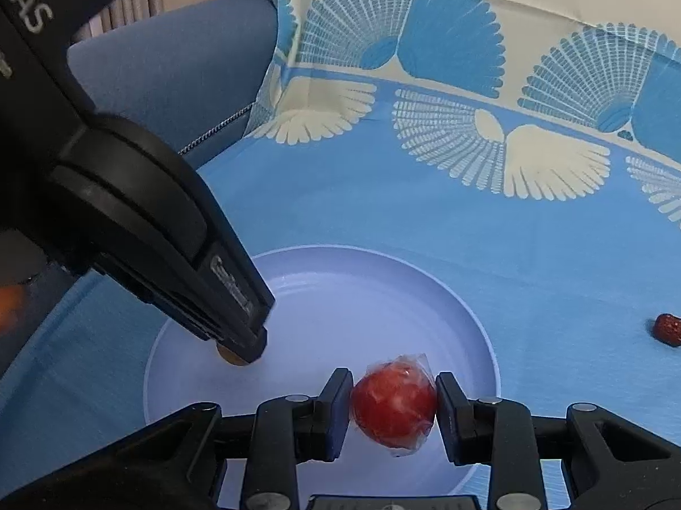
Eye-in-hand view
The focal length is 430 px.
Gust hitting the blue cloth at pixel (567, 285) on its outward-facing side: would it move left or right in the photo?

left

Someone sees this photo reflected in a mirror. Which half, right or left, should they look at to find the part of the blue cloth at pixel (567, 285)?

left

